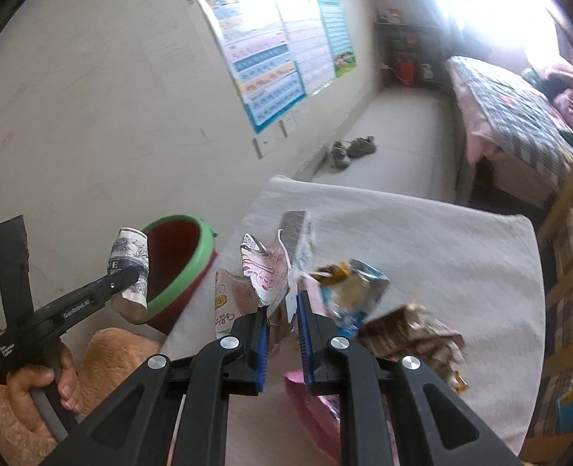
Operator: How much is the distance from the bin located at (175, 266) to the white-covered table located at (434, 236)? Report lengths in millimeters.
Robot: 533 mm
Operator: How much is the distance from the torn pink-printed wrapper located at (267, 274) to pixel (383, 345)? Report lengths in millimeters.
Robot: 163 mm
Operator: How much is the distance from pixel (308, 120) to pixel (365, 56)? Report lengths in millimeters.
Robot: 1093 mm
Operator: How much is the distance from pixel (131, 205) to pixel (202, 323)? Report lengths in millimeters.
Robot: 389 mm
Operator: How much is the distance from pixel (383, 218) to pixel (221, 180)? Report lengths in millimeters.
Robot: 547 mm
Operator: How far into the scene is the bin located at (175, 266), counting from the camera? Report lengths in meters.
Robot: 0.513 m
